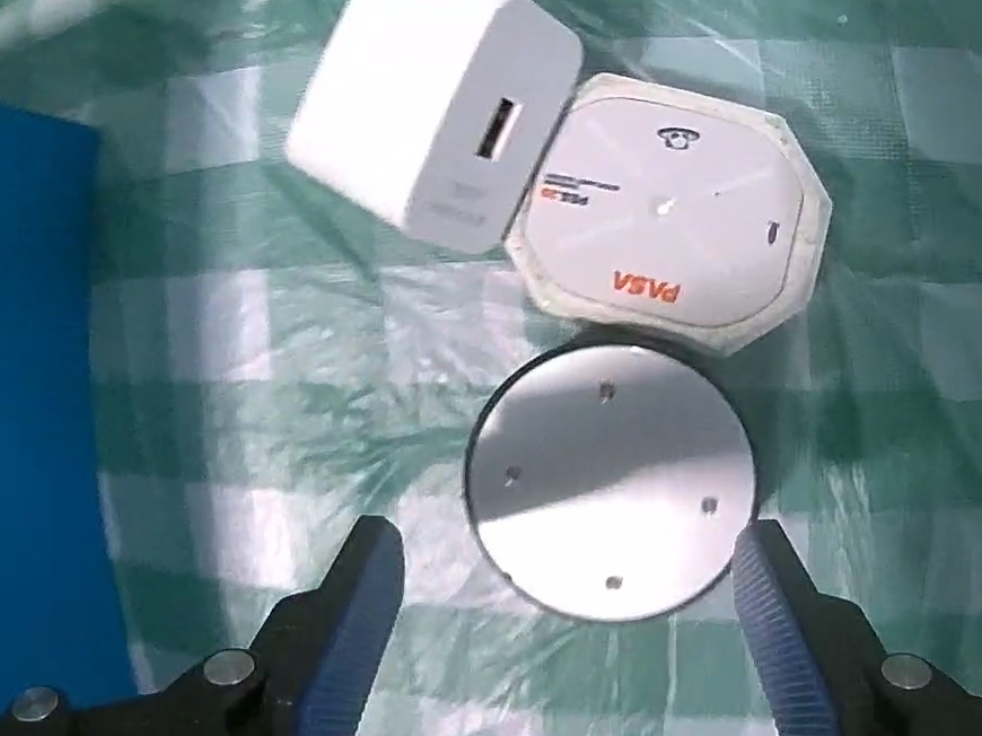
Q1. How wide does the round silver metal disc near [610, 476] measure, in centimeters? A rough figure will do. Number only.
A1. 6

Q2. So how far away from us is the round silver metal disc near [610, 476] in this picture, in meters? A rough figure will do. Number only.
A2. 0.14

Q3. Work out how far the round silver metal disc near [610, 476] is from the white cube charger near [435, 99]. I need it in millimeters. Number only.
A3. 79

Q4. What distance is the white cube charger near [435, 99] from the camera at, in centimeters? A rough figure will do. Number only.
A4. 12

